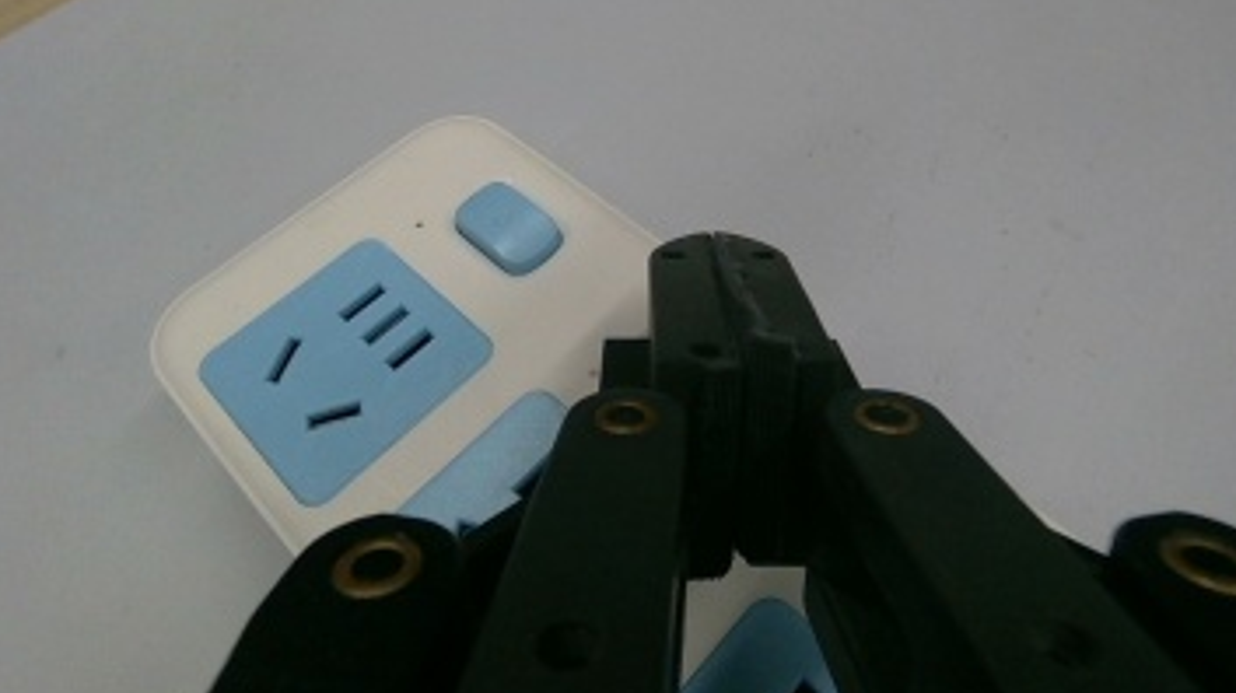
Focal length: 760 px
If the power strip must leave the photo by the nearest side, which way does it travel, right or left?
left

If I push the power strip from its left side, will it move toward the centre or away from the centre of the photo?
toward the centre

